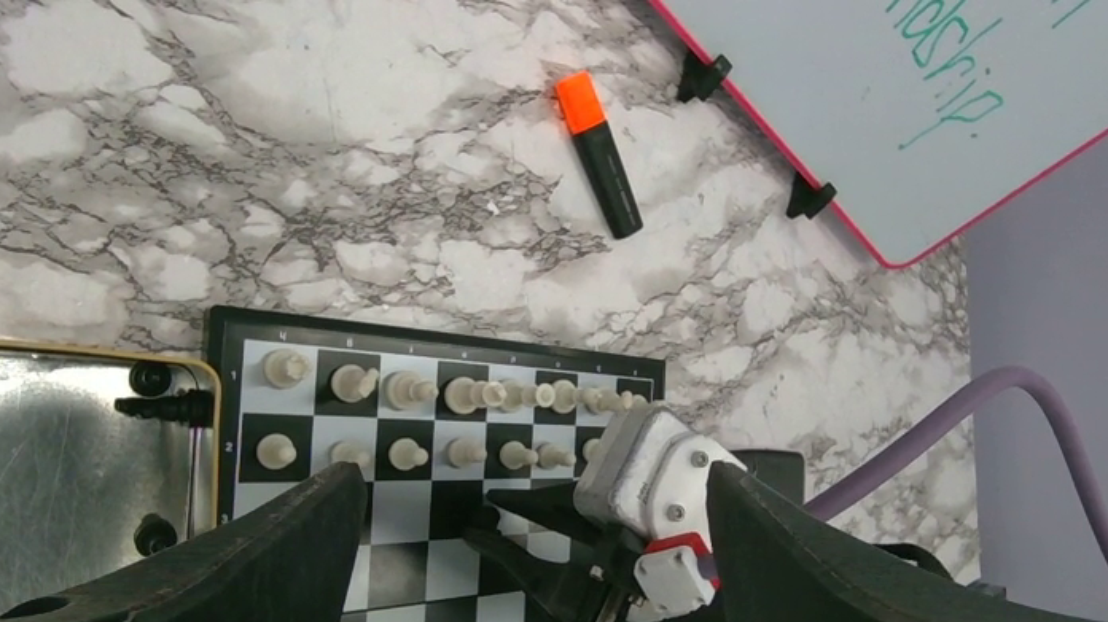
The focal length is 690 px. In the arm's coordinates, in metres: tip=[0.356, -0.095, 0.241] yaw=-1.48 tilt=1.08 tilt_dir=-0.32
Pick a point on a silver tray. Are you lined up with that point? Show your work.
Silver tray: pixel (27, 473)
Going straight down, the gripper lands at: (276, 457)
Gap right in the picture ≈ -0.089 m
Gap up in the picture ≈ -0.006 m
Picture right, in the arm's axes = (cos(yaw), sin(yaw)) = (cos(-1.48), sin(-1.48)) = (0.091, -0.996)
Picture up, in the arm's axes = (-sin(yaw), cos(yaw)) = (0.996, 0.091)
Move = gap right × picture right + gap up × picture up = -0.089 × (0.091, -0.996) + (-0.006) × (0.996, 0.091) = (-0.014, 0.088) m
Goal = tip + move = (0.356, -0.095) + (-0.014, 0.088) = (0.342, -0.007) m
Length of the move = √((-0.014)² + 0.088²) = 0.089 m
Lined up (within 0.02 m)? 0.089 ≥ 0.02, so no
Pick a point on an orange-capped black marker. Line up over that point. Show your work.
Orange-capped black marker: pixel (586, 120)
Going straight down, the gripper lands at: (276, 457)
Gap right in the picture ≈ 0.177 m
Gap up in the picture ≈ 0.206 m
Picture right, in the arm's axes = (cos(yaw), sin(yaw)) = (cos(-1.48), sin(-1.48)) = (0.091, -0.996)
Picture up, in the arm's axes = (-sin(yaw), cos(yaw)) = (0.996, 0.091)
Move = gap right × picture right + gap up × picture up = 0.177 × (0.091, -0.996) + 0.206 × (0.996, 0.091) = (0.221, -0.158) m
Goal = tip + move = (0.356, -0.095) + (0.221, -0.158) = (0.577, -0.253) m
Length of the move = √(0.221² + (-0.158)²) = 0.272 m
Already lined up (within 0.02 m)? 0.272 ≥ 0.02, so no
